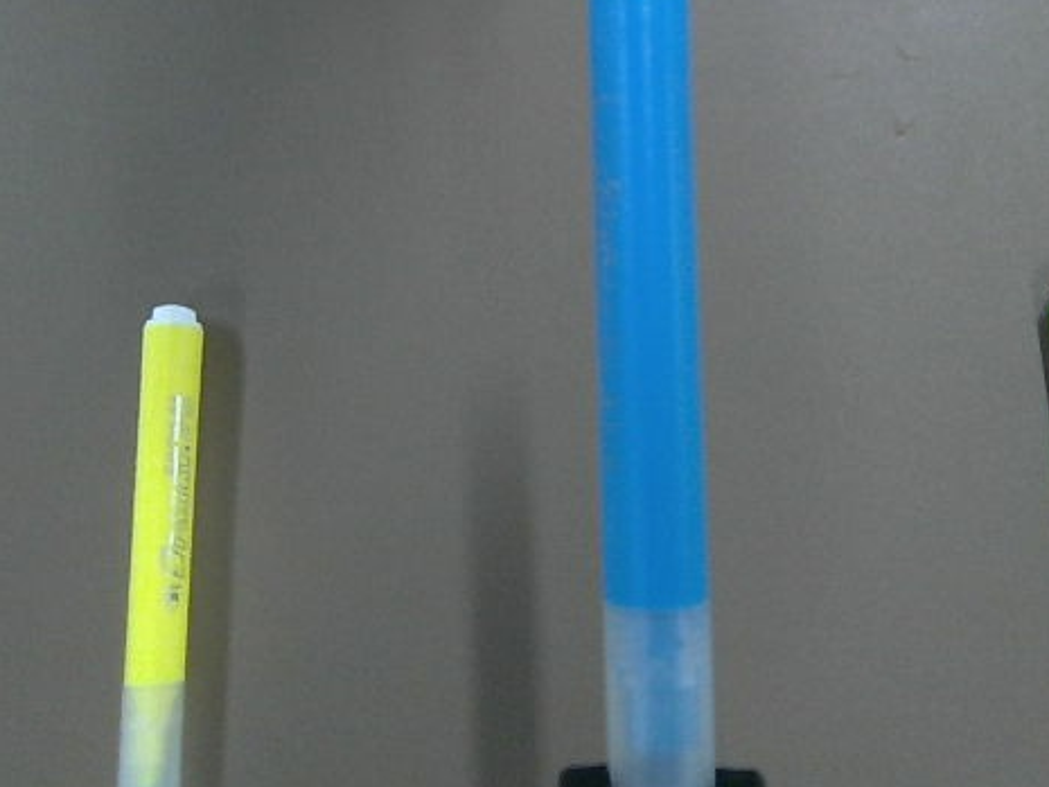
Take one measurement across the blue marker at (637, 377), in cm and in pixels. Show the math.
Real size ≈ 1.4 cm
Opposite edges: (600, 379), (697, 375)
Size in the image = √((697 − 600)² + (379 − 375)²) = 97 px
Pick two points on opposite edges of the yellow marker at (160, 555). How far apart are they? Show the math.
Real size ≈ 1.6 cm
Opposite edges: (129, 554), (194, 558)
Size in the image = √((194 − 129)² + (558 − 554)²) = 65 px
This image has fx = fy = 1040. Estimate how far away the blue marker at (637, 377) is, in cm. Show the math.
Depth = focal length × real size / size in the image = 1040 × 1.4 / 97 = 15.0 cm
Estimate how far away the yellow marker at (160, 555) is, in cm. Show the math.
Depth = focal length × real size / size in the image = 1040 × 1.6 / 65 = 25.6 cm
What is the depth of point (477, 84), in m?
0.299
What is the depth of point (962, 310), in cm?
26.6
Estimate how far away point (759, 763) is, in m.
0.251
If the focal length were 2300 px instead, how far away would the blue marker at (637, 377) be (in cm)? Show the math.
Depth = focal length × real size / size in the image = 2300 × 1.4 / 97 = 33.2 cm
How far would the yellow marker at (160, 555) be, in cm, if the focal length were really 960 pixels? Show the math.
Depth = focal length × real size / size in the image = 960 × 1.6 / 65 = 23.6 cm
